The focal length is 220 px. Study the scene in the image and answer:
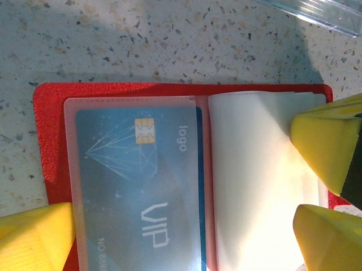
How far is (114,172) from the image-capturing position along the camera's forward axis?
95mm

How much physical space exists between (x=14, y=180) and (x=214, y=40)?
110 mm

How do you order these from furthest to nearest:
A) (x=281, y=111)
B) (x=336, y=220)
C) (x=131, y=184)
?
(x=281, y=111)
(x=131, y=184)
(x=336, y=220)

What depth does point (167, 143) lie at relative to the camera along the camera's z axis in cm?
10.1

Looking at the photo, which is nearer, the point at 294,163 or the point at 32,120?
the point at 32,120

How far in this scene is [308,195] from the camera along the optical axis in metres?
0.13

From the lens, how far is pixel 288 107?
0.393 ft

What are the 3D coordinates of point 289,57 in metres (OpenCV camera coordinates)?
(0.063, -0.045, 0.128)

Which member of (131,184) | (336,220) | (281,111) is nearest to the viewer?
(336,220)

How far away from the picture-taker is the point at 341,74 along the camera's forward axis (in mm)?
141

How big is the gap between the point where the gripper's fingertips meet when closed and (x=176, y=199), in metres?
0.01

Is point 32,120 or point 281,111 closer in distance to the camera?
point 32,120

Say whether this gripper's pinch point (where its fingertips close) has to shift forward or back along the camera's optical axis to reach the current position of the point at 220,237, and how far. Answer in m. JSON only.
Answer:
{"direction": "forward", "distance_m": 0.022}

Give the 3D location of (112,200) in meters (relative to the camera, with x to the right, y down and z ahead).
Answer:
(-0.030, 0.028, 0.095)

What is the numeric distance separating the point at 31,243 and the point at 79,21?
8.7 cm

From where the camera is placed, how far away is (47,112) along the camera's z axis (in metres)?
0.09

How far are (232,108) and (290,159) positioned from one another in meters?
0.05

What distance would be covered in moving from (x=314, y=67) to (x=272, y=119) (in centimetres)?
5.1

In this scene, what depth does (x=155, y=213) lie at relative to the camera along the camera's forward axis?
10.2 centimetres

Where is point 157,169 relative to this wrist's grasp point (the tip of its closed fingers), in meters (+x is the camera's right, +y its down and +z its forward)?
(-0.012, -0.019, 0.007)

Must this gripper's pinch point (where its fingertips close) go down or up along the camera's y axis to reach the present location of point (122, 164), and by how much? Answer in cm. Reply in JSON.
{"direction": "up", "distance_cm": 2.1}

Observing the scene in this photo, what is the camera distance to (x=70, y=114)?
90 millimetres

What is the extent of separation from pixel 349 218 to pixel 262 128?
0.173ft

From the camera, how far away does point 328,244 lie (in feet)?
0.24

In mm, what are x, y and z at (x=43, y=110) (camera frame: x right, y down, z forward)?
(-56, -10, 89)

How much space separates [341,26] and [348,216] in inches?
4.89

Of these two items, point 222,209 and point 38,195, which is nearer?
point 38,195
